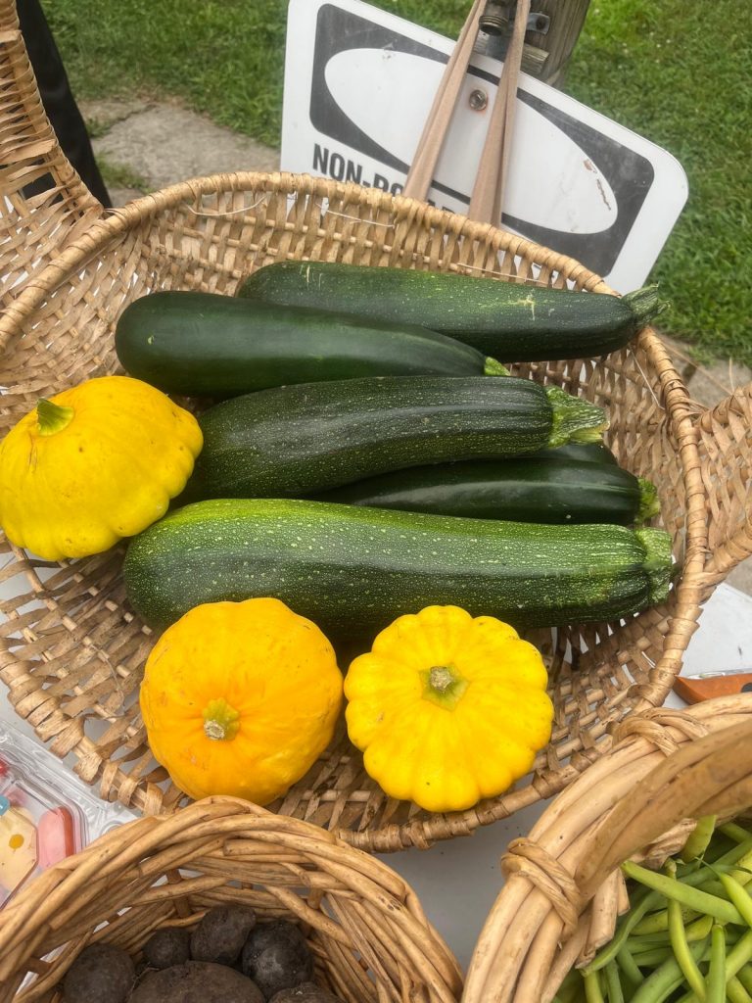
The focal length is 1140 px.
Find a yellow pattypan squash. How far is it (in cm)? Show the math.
Position in the image: (447, 708)
Endpoints: (347, 726), (543, 688)
Apparent span = sqrt((543 - 347)**2 + (726 - 688)**2) = 200 px
Real span ~ 9.1 cm
Depth = focal length * real span / apparent span = 1140 * 9.1 / 200 = 51.9 cm
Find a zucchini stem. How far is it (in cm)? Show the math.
Position in the image: (656, 562)
Endpoints: (653, 530), (662, 601)
Apparent span = sqrt((662 - 653)**2 + (601 - 530)**2) = 72 px
Real span ~ 3.7 cm
Depth = focal length * real span / apparent span = 1140 * 3.7 / 72 = 58.6 cm
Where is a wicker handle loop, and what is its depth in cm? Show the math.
Position in the image: (545, 879)
Endpoints: (511, 841), (579, 918)
Apparent span = sqrt((579 - 511)**2 + (918 - 841)**2) = 103 px
Real span ~ 3.6 cm
Depth = focal length * real span / apparent span = 1140 * 3.6 / 103 = 39.8 cm
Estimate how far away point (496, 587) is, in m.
0.576
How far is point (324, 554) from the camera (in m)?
0.576
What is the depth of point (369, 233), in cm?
73.4
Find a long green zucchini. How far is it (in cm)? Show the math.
Position in the image: (388, 562)
Endpoints: (127, 554), (669, 575)
Apparent span = sqrt((669 - 127)**2 + (575 - 554)**2) = 542 px
Real span ~ 27.5 cm
Depth = focal length * real span / apparent span = 1140 * 27.5 / 542 = 57.8 cm
